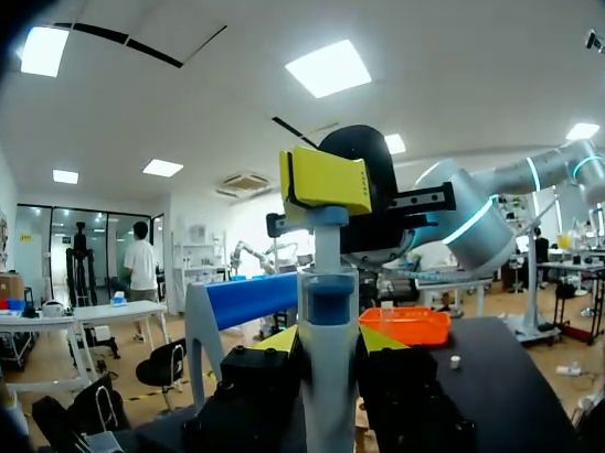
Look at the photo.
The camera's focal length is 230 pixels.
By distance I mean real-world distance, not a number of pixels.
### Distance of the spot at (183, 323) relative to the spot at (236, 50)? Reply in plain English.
The distance is about 13.1ft.

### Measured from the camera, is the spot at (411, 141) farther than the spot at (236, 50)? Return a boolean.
true

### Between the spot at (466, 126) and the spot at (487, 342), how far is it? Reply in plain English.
It's about 10.3ft.

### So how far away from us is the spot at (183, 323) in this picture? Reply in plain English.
It's 11.4ft away.

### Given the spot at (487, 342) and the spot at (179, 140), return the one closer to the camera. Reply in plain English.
The spot at (487, 342), I think.

